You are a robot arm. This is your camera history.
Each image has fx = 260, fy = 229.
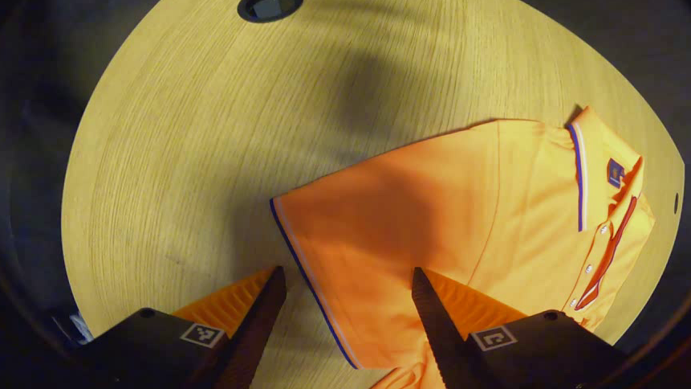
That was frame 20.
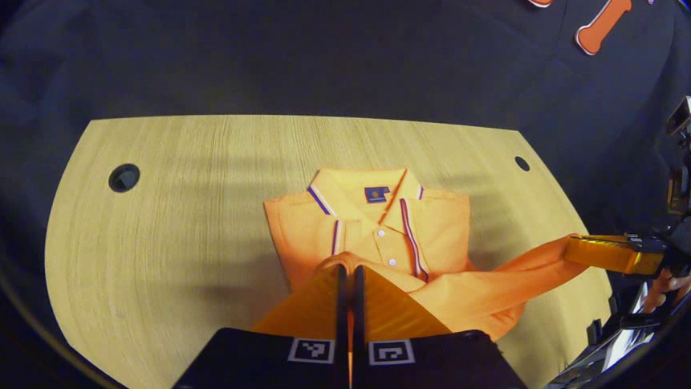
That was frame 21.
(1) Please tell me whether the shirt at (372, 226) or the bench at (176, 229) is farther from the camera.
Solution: The shirt.
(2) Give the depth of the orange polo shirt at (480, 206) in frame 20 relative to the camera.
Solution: Around 15 cm.
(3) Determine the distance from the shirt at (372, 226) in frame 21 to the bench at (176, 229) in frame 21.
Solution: Around 26 cm.
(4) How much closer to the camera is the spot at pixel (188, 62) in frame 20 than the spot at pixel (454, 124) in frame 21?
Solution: 42 cm.
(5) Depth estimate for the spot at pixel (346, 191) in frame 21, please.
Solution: Around 38 cm.
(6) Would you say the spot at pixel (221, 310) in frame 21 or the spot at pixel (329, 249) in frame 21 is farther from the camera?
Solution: The spot at pixel (329, 249) in frame 21.
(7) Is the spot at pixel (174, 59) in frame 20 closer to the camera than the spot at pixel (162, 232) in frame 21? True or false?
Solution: True.
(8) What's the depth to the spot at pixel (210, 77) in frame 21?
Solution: Around 32 cm.
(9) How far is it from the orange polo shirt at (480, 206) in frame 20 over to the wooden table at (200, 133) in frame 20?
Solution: Around 19 cm.
